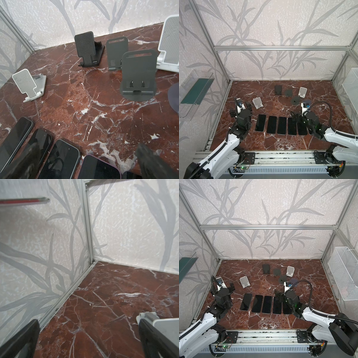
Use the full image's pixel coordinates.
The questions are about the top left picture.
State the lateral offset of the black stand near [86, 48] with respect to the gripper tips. right by 0.5 cm
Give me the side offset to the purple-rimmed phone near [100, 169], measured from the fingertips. right by 2.6 cm
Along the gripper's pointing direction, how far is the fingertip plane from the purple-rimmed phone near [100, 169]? 3.8 cm
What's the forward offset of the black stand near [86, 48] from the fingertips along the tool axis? 29.6 cm
